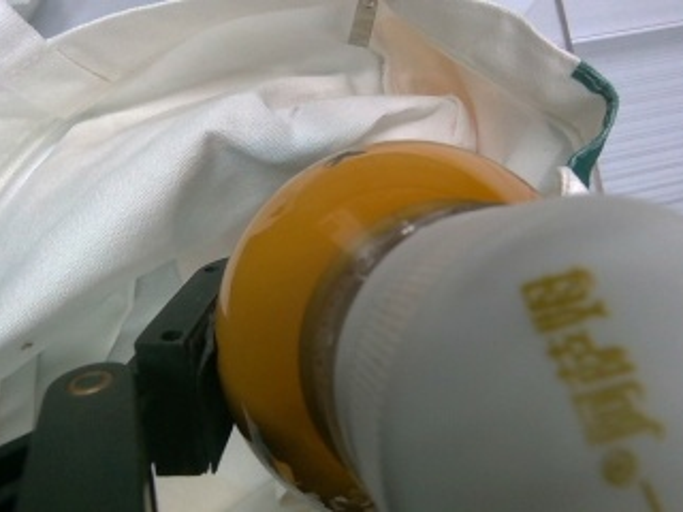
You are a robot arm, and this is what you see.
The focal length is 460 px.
Q1. How far back from the lens is the jar at (291, 297)?
A1. 8.1 cm.

Q2. Give the depth of pixel (274, 453) relative to the camera.
A2. 8.5 cm.

Q3. Depth reading at pixel (240, 361)?
A3. 8.4 cm.

